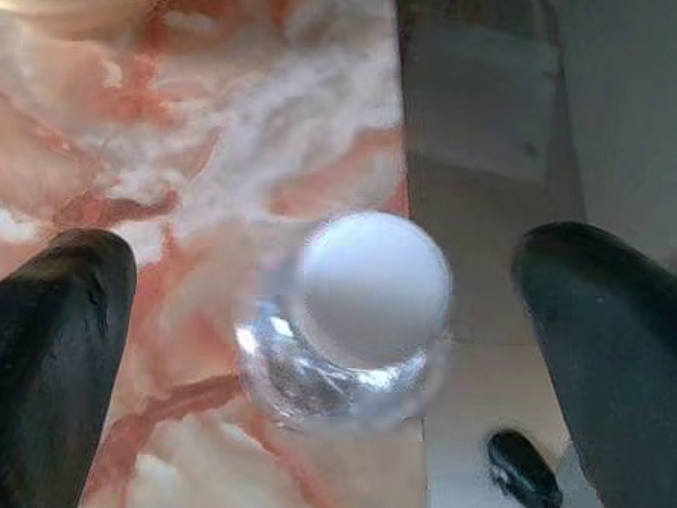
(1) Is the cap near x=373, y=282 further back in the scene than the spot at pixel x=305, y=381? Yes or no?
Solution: No
